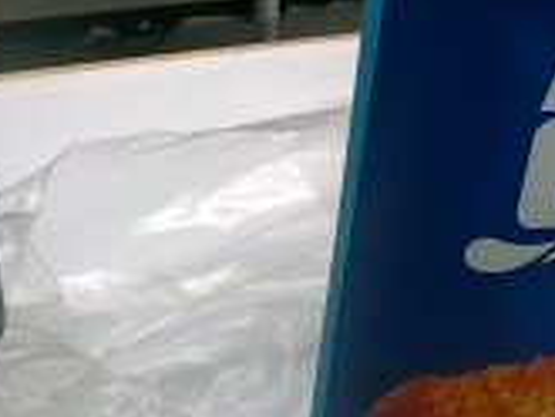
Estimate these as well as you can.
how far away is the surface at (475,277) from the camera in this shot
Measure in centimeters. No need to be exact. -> Depth: 10 cm.
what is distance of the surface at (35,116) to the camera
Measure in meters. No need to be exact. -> The depth is 0.41 m.
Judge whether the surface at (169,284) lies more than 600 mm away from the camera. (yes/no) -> no
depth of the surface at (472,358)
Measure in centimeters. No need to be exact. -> 11 cm.
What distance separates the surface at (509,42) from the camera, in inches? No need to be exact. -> Somewhere near 3 in.
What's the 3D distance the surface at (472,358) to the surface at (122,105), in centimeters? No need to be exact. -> Just about 35 cm.
